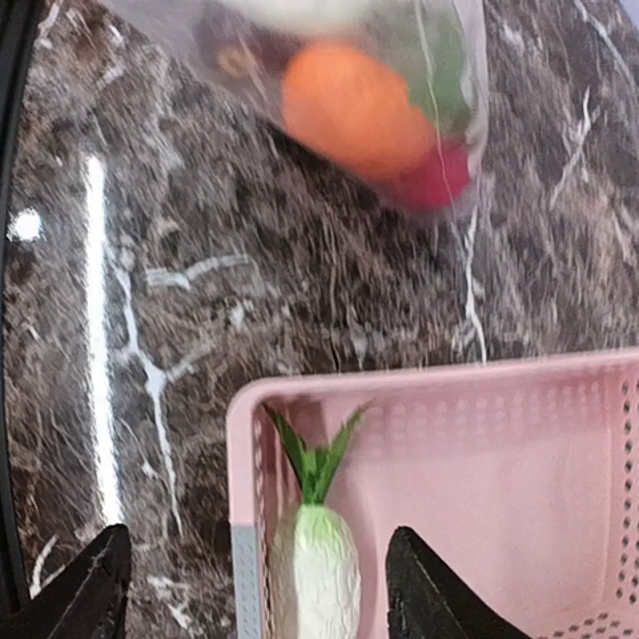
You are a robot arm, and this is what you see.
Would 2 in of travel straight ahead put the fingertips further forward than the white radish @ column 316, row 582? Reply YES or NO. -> NO.
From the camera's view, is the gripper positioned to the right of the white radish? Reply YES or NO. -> NO.
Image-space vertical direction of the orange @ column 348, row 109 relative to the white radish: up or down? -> up
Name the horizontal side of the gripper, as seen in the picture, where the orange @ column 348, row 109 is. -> right
